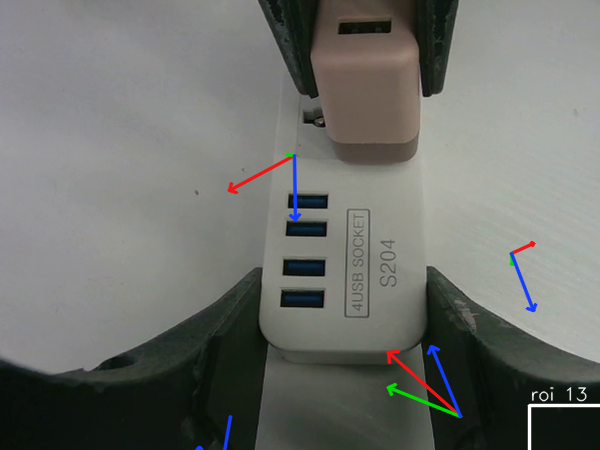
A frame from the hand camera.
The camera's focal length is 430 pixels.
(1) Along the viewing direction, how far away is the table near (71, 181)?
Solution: The table near (71, 181) is at a depth of 7.4 inches.
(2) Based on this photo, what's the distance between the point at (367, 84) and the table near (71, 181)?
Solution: distance from the point at (367, 84) to the table near (71, 181) is roughly 5.5 inches
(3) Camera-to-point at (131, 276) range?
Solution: The picture puts the point at (131, 276) at a depth of 6.6 inches.
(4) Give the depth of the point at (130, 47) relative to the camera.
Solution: Along the camera's viewing axis, the point at (130, 47) is 8.4 inches out.
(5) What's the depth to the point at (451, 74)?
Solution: The distance from the camera to the point at (451, 74) is 7.3 inches.
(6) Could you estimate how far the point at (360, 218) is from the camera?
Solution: The distance from the camera to the point at (360, 218) comes out to 5.2 inches.
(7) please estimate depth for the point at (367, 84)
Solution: In this image, the depth of the point at (367, 84) is roughly 4.0 inches.
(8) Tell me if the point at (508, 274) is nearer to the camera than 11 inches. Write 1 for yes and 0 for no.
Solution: 1
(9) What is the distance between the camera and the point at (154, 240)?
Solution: The depth of the point at (154, 240) is 6.8 inches.
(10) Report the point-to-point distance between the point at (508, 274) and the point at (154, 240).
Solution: The actual distance between the point at (508, 274) and the point at (154, 240) is close to 5.3 inches.
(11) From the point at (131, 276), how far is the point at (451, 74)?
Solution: Going straight from the point at (131, 276) to the point at (451, 74) covers 6.2 inches.
